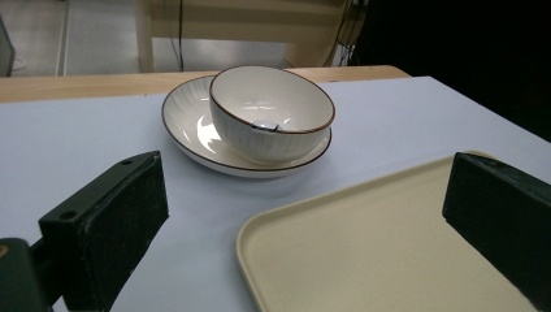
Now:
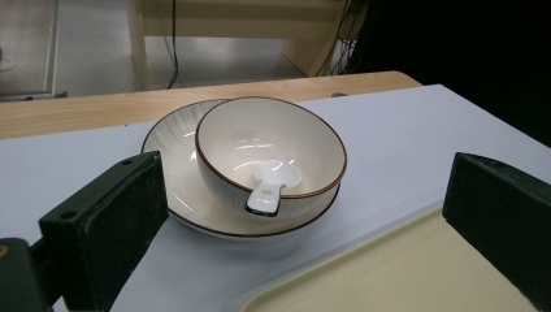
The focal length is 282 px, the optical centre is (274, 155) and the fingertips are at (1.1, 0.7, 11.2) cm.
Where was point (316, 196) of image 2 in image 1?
[308, 135]
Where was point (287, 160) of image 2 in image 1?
[284, 119]
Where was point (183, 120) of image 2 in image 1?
[196, 89]
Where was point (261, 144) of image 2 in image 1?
[264, 107]
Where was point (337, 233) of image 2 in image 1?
[328, 182]
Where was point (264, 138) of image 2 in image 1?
[266, 101]
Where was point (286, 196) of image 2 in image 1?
[283, 131]
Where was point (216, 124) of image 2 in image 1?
[226, 84]
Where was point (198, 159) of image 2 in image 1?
[211, 105]
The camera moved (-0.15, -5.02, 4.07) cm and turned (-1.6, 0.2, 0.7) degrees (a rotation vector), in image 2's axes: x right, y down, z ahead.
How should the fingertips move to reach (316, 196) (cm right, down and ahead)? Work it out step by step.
Same point in image 1: (308, 135)
Lens distortion: small
With the camera's turn undone = (308, 135) rotated by (1.6, -0.2, -0.7) degrees = (307, 127)
Parallax in y = 127 - 196 = -69 px
Pixels from centre = 127 - 155 = -28 px
Depth = (focal length * move down - pixels from centre * move ahead) / parallax = (282 * (-5.02) - (-28) * 4.07) / (-69) = (-1415.64 - (-113.96)) / (-69) = -1301.68 / (-69) = 18.9 cm
Right of the camera = (x - centre x) * depth / focal length = (316 - 274) * 18.9 / 282 = 2.8 cm
Down from the camera = (y - centre y) * depth / focal length = (196 - 155) * 18.9 / 282 = 2.7 cm
From the fingertips = (right, down, depth) - fingertips = (2.8, 2.7, 18.9) - (1.1, 0.7, 11.2) = (1.7, 2.0, 7.7) cm
Would the fingertips close on that exact spot? no
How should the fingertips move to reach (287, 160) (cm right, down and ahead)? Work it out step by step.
Same point in image 1: (284, 119)
Lens distortion: small
With the camera's turn undone = (284, 119) rotated by (1.6, -0.2, -0.7) degrees = (283, 111)
Parallax in y = 111 - 160 = -49 px
Pixels from centre = 111 - 155 = -44 px
Depth = (focal length * move down - pixels from centre * move ahead) / parallax = (282 * (-5.02) - (-44) * 4.07) / (-49) = (-1415.64 - (-179.08)) / (-49) = -1236.56 / (-49) = 25.2 cm
Right of the camera = (x - centre x) * depth / focal length = (287 - 274) * 25.2 / 282 = 1.2 cm
Down from the camera = (y - centre y) * depth / focal length = (160 - 155) * 25.2 / 282 = 0.4 cm
From the fingertips = (right, down, depth) - fingertips = (1.2, 0.4, 25.2) - (1.1, 0.7, 11.2) = (0.1, -0.3, 14.0) cm
Would the fingertips close on that exact spot? no
